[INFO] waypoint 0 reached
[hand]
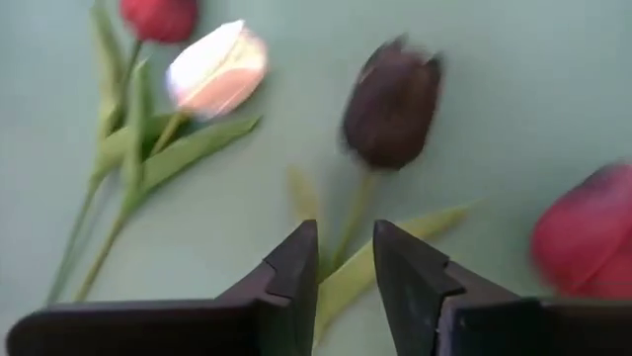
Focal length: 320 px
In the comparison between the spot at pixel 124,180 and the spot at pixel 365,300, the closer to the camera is the spot at pixel 365,300.
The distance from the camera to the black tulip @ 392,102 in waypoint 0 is 11 centimeters.
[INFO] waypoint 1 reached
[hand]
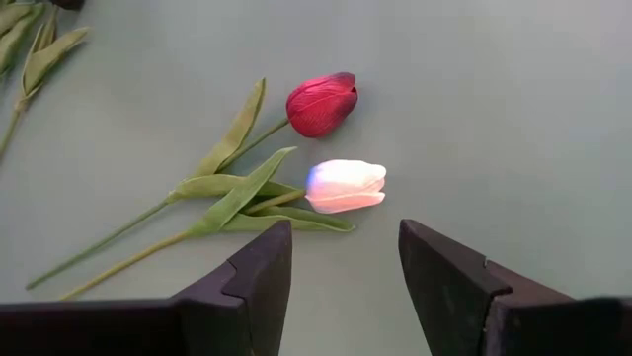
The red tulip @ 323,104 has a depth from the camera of 19 centimeters.
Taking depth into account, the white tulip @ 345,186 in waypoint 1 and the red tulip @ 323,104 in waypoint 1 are 5 centimeters apart.
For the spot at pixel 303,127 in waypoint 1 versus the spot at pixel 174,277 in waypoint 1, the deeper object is the spot at pixel 174,277 in waypoint 1.
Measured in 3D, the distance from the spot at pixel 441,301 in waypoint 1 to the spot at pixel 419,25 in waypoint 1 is 18 centimeters.
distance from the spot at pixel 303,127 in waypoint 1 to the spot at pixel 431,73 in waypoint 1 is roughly 9 centimeters
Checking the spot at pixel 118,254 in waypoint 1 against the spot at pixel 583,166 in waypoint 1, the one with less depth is the spot at pixel 583,166 in waypoint 1.
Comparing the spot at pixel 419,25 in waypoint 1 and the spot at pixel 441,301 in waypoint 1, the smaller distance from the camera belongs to the spot at pixel 441,301 in waypoint 1.
